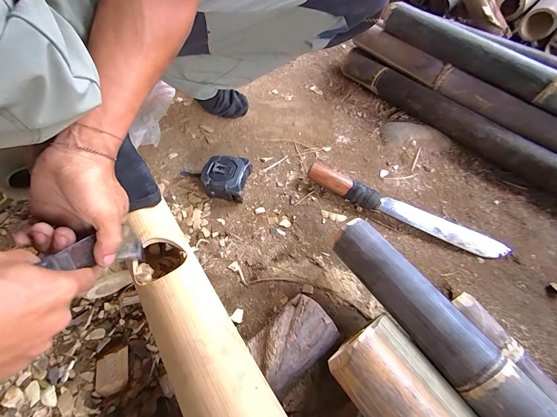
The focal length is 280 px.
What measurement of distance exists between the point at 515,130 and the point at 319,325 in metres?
0.538

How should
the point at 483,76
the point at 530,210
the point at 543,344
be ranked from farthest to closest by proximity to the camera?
1. the point at 483,76
2. the point at 530,210
3. the point at 543,344

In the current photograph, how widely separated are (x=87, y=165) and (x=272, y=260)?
0.285 meters

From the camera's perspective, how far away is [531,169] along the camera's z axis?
0.511 metres

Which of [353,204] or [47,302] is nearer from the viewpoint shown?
[47,302]

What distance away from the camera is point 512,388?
0.851 feet

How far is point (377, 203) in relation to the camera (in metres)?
0.486

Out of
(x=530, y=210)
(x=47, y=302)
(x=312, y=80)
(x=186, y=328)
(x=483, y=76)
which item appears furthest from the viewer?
(x=312, y=80)

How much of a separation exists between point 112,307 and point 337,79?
0.714 metres

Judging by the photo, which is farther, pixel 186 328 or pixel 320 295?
pixel 320 295

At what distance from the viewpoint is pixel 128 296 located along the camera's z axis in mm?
390

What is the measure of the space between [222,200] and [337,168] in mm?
237

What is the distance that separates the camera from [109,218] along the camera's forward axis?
263 mm

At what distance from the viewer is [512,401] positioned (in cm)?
25.5

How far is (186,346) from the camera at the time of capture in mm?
261

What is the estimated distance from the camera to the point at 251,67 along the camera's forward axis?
22.41 inches

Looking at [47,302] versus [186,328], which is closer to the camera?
[47,302]

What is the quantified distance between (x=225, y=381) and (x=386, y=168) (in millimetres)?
473

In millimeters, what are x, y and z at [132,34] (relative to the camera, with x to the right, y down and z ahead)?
(-135, -161, 255)

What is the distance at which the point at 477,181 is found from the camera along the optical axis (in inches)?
21.24

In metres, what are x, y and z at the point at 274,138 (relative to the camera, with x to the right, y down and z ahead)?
(-0.008, -0.152, 0.600)

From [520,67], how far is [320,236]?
0.481 metres

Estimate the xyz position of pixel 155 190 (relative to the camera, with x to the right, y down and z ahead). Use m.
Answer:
(-0.170, -0.025, 0.384)
